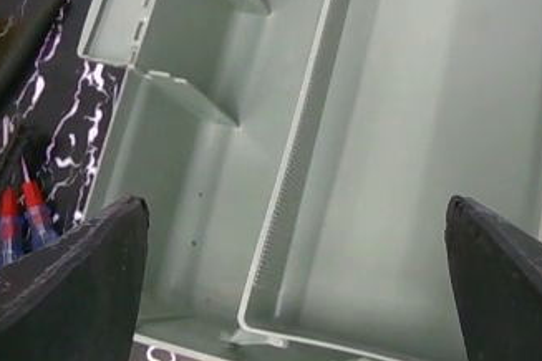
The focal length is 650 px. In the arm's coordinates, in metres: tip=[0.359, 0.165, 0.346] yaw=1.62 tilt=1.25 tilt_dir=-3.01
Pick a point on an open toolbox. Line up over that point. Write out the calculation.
Open toolbox: pixel (251, 158)
Spot straight below the gripper: (399, 306)
Offset right in the picture ≈ -0.122 m
Offset up in the picture ≈ 0.128 m
Picture right, in the arm's axes = (cos(yaw), sin(yaw)) = (cos(1.62), sin(1.62)) = (-0.049, 0.999)
Picture up, in the arm's axes = (-sin(yaw), cos(yaw)) = (-0.999, -0.049)
Move = offset right * picture right + offset up * picture up = -0.122 * (-0.049, 0.999) + 0.128 * (-0.999, -0.049) = (-0.122, -0.128) m
Goal = tip + move = (0.359, 0.165) + (-0.122, -0.128) = (0.237, 0.037) m
Distance to move = sqrt((-0.122)^2 + (-0.128)^2) = 0.177 m
Lined up already (within 0.02 m)? 0.177 >= 0.02, so no
